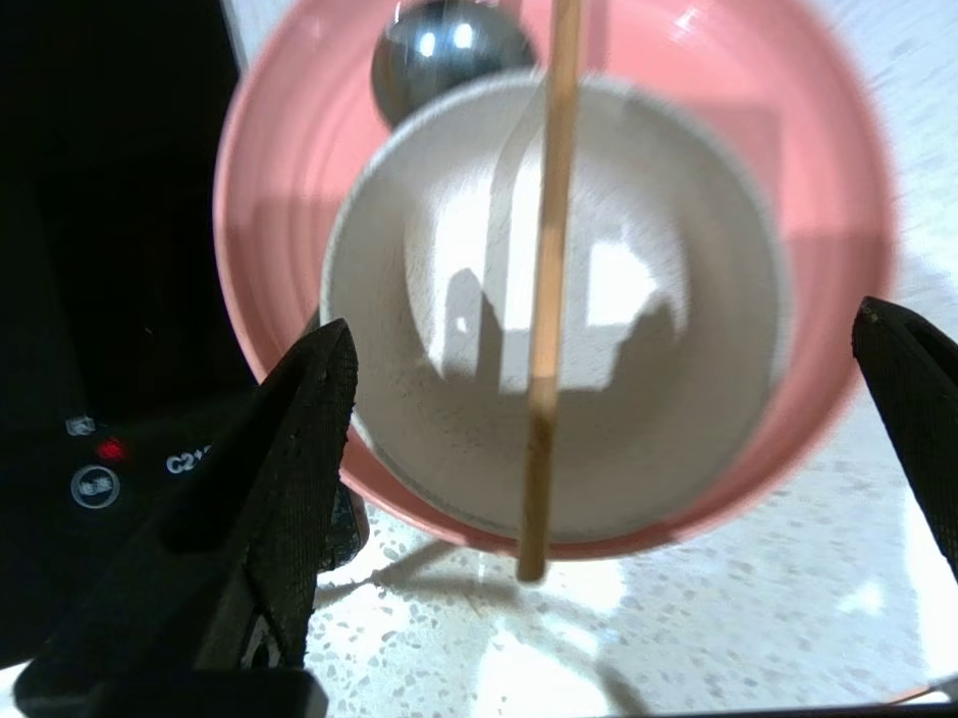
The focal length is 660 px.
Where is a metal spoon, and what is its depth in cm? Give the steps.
Location: (451, 42)
Edges: (372, 79), (511, 20)
Apparent size = √((511 - 372)² + (79 - 20)²) = 151 px
Physical size ≈ 4.7 cm
Distance from the camera = focal length × physical size / apparent size = 660 × 4.7 / 151 = 20.5 cm
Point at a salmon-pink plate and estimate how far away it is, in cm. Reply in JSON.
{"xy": [728, 49], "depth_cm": 21.1}
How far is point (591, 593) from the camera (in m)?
0.21
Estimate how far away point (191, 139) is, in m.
0.21
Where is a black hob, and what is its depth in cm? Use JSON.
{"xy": [80, 378], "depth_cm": 19.9}
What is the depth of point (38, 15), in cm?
20.8
